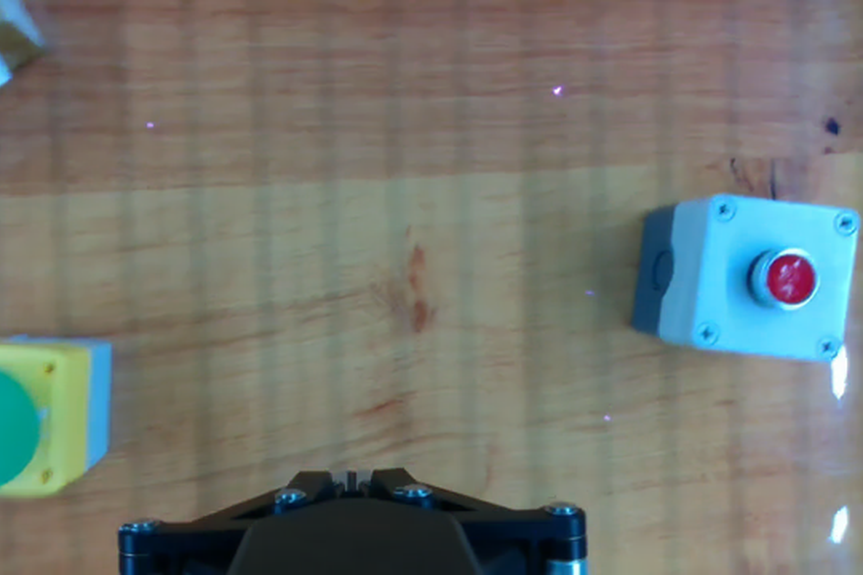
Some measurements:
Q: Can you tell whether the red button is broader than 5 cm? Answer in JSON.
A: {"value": false}
